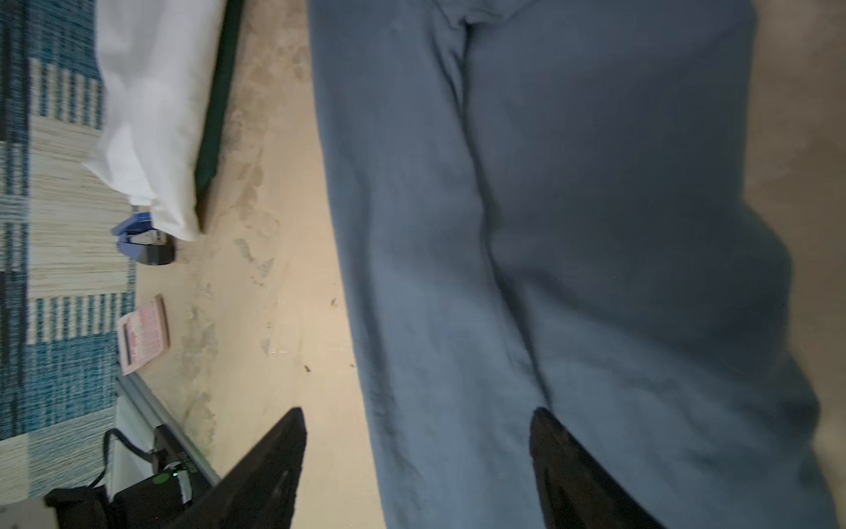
the cloth at [565, 270] along-axis offset from the fingertips = 0.066 m
the cloth at [565, 270] left-right offset from the jaws = right 0.074 m
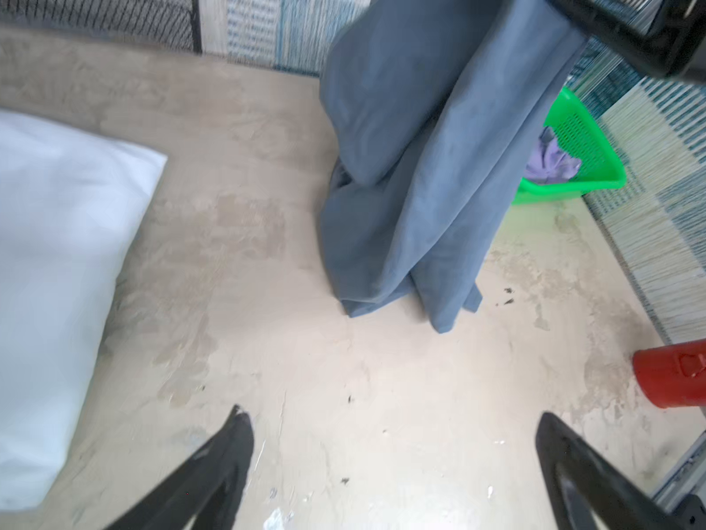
the white pillow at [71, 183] along-axis offset from the fingertips = 0.181 m
the cloth at [426, 157] left-right offset from the jaws = right 0.025 m
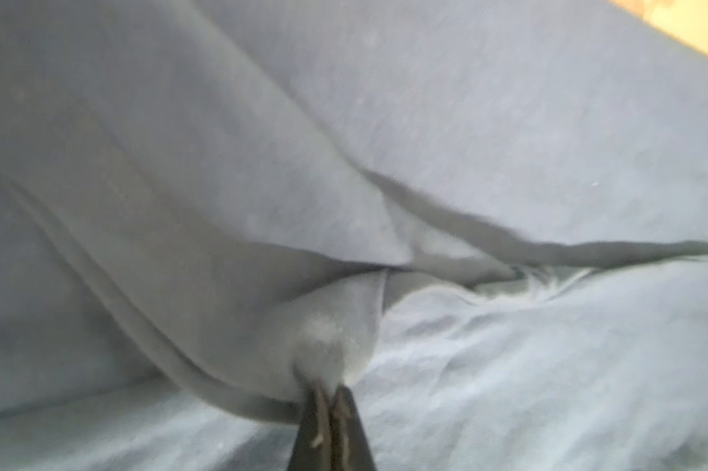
the cloth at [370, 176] along-axis offset from the fingertips = 0.049 m
the cloth left-right offset from the jaws = right 0.015 m
